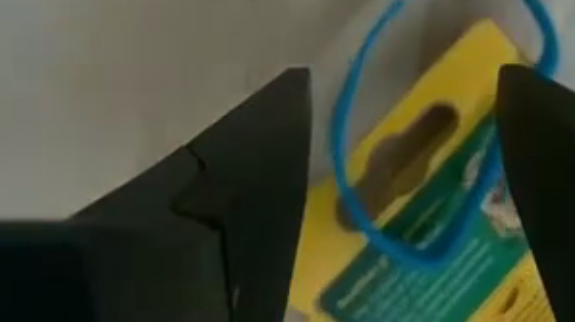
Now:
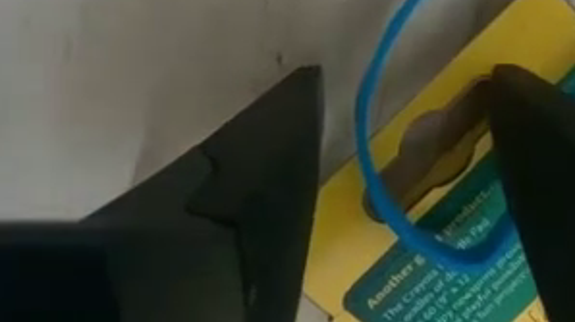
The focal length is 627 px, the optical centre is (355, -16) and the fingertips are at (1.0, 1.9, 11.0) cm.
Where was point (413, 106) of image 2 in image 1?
[378, 130]
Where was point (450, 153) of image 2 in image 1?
[407, 168]
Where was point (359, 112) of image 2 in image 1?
[334, 135]
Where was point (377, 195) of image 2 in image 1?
[350, 205]
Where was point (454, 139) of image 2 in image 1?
[410, 157]
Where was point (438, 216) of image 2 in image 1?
[400, 223]
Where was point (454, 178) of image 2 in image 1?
[412, 189]
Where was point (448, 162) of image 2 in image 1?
[407, 176]
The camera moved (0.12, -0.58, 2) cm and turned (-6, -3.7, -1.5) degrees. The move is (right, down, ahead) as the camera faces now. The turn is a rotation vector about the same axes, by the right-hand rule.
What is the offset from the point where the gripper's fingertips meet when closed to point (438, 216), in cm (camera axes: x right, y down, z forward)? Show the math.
In image 1: (400, 223)
Lens distortion: small
Without the rotation = (400, 223) rotated by (6, 3.7, 1.5) degrees = (433, 153)
Disparity in y = 153 - 216 = -63 px
Pixels from centre = 153 - (-16) = 169 px
Depth = (focal length * move down - pixels from centre * move ahead) / disparity = (627 * (-0.58) - 169 * 2) / (-63) = (-363.66 - 338) / (-63) = -701.66 / (-63) = 11.1 cm
Right of the camera = (x - centre x) * depth / focal length = (438 - 355) * 11.1 / 627 = 1.5 cm
Down from the camera = (y - centre y) * depth / focal length = (216 - (-16)) * 11.1 / 627 = 4.1 cm
Offset = (right, down, depth) - fingertips = (1.5, 4.1, 11.1) - (1.0, 1.9, 11.0) = (0.5, 2.2, 0.1) cm
Between the fingers? no
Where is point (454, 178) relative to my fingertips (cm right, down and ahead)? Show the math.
In image 1: (412, 189)
Lens distortion: small
Without the rotation = (412, 189) rotated by (6, 3.7, 1.5) degrees = (447, 122)
Disparity in y = 122 - 178 = -56 px
Pixels from centre = 122 - (-16) = 138 px
Depth = (focal length * move down - pixels from centre * move ahead) / disparity = (627 * (-0.58) - 138 * 2) / (-56) = (-363.66 - 276) / (-56) = -639.66 / (-56) = 11.4 cm
Right of the camera = (x - centre x) * depth / focal length = (454 - 355) * 11.4 / 627 = 1.8 cm
Down from the camera = (y - centre y) * depth / focal length = (178 - (-16)) * 11.4 / 627 = 3.5 cm
Offset = (right, down, depth) - fingertips = (1.8, 3.5, 11.4) - (1.0, 1.9, 11.0) = (0.8, 1.6, 0.4) cm
Between the fingers? maybe
